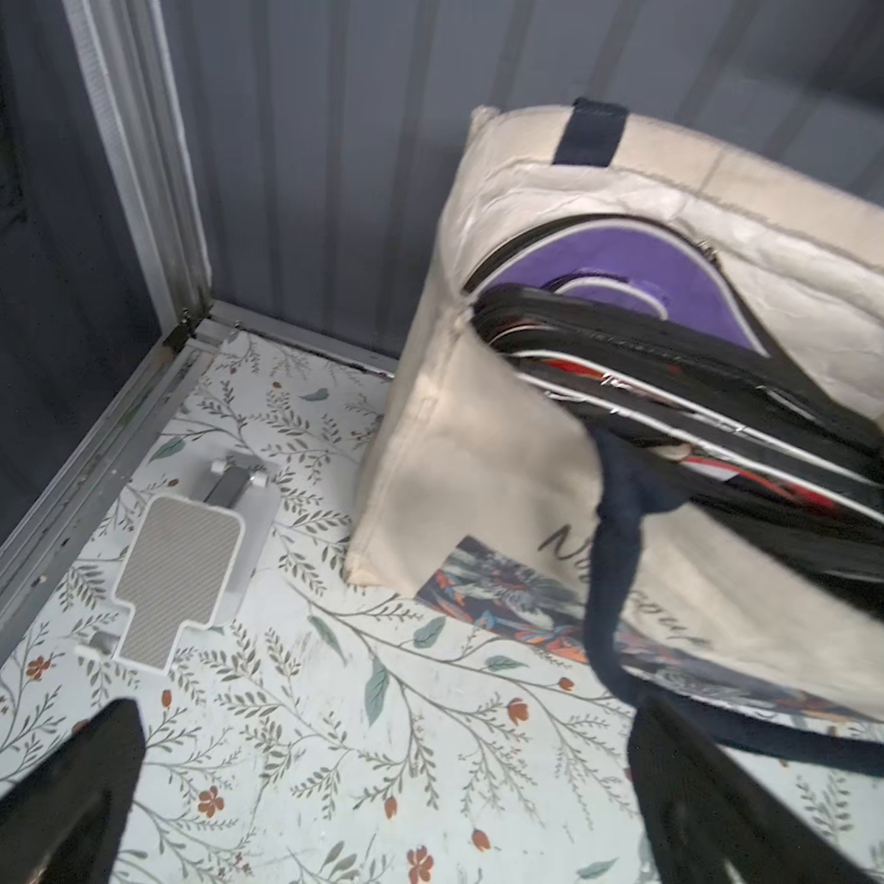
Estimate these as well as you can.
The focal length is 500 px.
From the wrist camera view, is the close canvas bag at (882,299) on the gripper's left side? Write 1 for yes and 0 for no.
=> 0
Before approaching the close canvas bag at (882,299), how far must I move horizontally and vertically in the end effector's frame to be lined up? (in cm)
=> Right 26.9 centimeters / up 3.1 centimeters.
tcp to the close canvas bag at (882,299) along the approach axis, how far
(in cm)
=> 20.7 centimeters.
